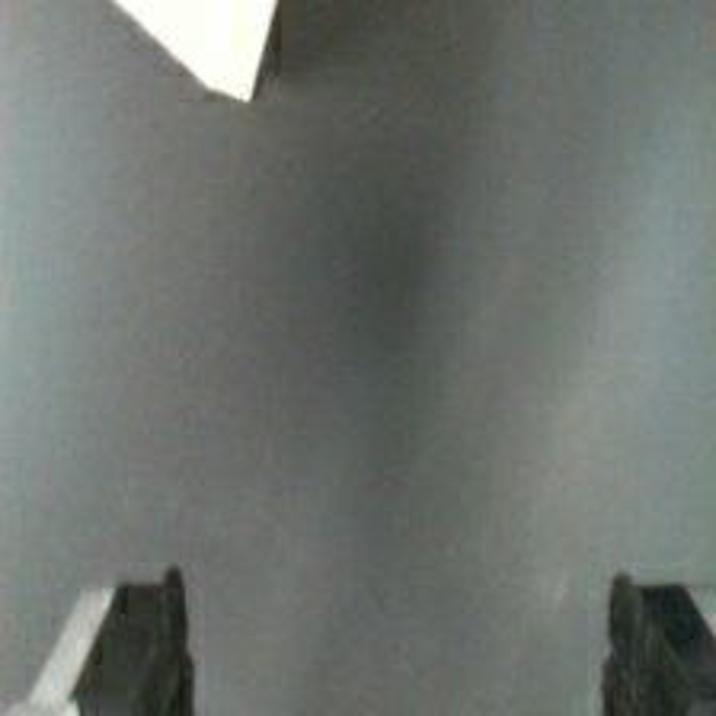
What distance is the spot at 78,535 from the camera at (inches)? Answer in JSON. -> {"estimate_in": 5.1}
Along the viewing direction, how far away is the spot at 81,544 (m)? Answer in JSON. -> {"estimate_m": 0.131}
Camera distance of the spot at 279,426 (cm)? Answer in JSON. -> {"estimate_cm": 13.2}
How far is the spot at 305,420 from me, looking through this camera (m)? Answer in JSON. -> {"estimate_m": 0.133}
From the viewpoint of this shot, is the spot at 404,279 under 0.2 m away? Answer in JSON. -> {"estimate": true}
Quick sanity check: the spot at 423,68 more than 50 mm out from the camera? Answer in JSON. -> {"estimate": true}
